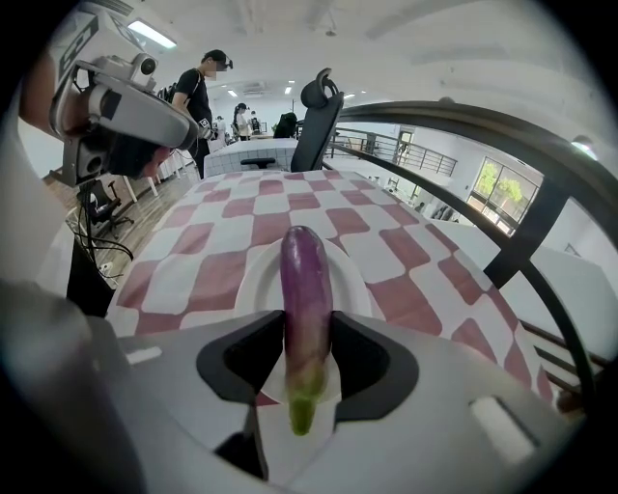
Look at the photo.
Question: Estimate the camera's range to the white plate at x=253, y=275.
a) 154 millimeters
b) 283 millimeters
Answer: a) 154 millimeters

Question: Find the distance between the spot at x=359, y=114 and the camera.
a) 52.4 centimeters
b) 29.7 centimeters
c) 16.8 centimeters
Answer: a) 52.4 centimeters

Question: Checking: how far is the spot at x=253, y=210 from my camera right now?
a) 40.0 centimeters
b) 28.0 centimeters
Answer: b) 28.0 centimeters

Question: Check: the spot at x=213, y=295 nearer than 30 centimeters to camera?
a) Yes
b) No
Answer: a) Yes

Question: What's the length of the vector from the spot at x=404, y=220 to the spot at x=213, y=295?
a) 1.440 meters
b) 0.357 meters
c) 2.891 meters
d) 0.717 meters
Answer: b) 0.357 meters

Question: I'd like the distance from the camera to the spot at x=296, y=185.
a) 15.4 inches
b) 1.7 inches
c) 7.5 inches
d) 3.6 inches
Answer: a) 15.4 inches

